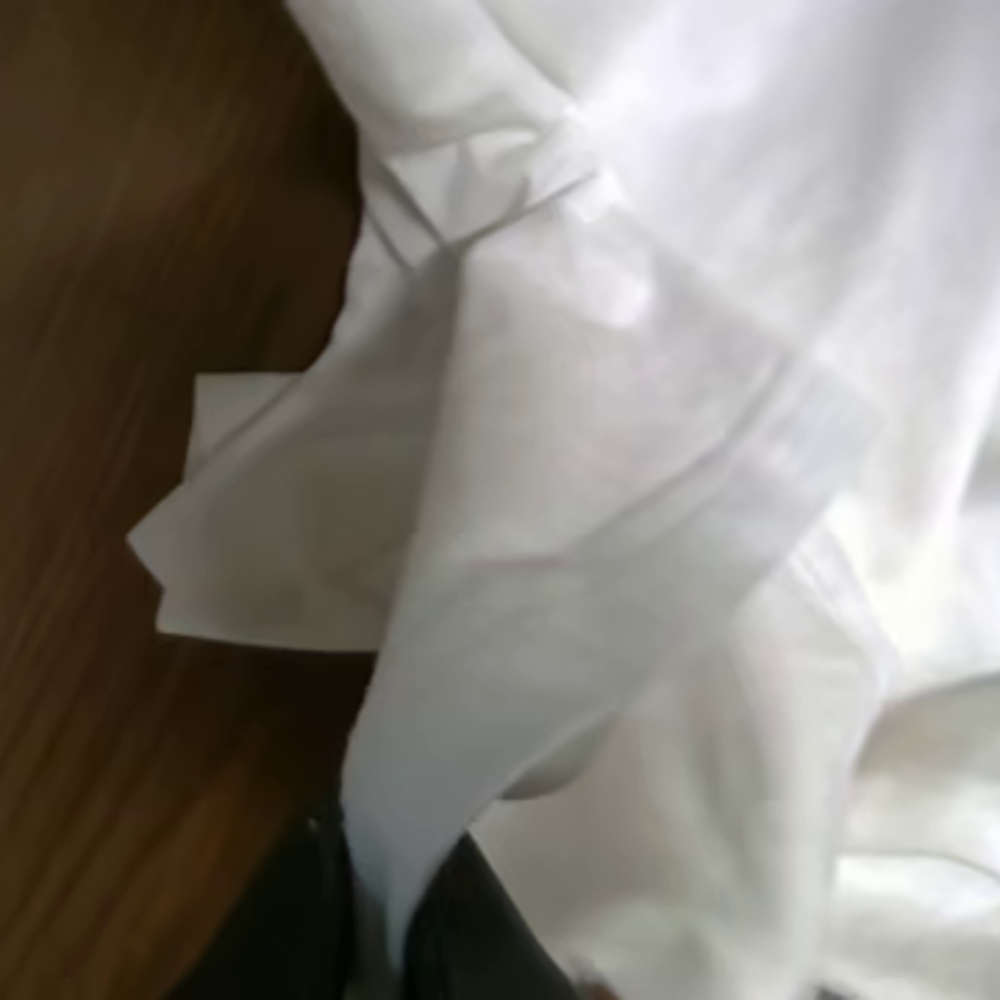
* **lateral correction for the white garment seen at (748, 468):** right
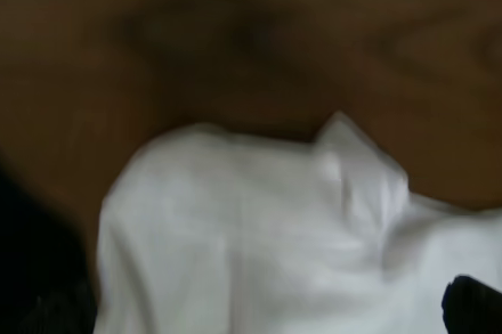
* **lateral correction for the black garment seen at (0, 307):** left
